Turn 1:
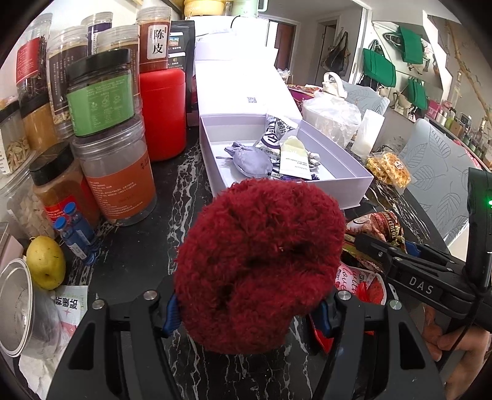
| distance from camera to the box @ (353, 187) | 22.8 centimeters |
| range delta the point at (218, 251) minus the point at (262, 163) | -19.5 centimeters |
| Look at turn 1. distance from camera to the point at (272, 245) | 6.8 centimeters |
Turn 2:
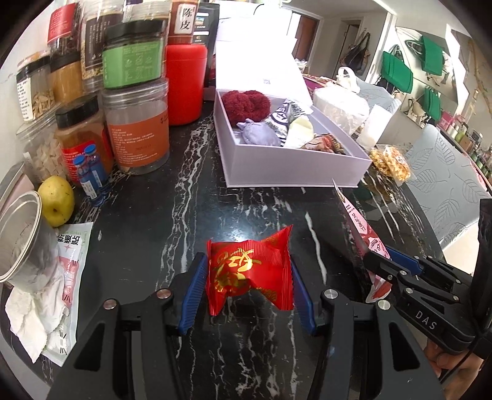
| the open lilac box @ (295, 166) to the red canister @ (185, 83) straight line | 22.4 centimeters |
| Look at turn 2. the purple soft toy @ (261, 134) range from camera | 26.2 centimeters |
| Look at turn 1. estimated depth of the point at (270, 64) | 41.6 centimeters |
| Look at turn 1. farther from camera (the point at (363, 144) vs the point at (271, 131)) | the point at (363, 144) |
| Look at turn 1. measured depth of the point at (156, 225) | 20.0 centimeters |
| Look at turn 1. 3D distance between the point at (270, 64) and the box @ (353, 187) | 43.2 centimeters |
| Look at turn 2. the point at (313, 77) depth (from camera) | 51.0 centimeters |
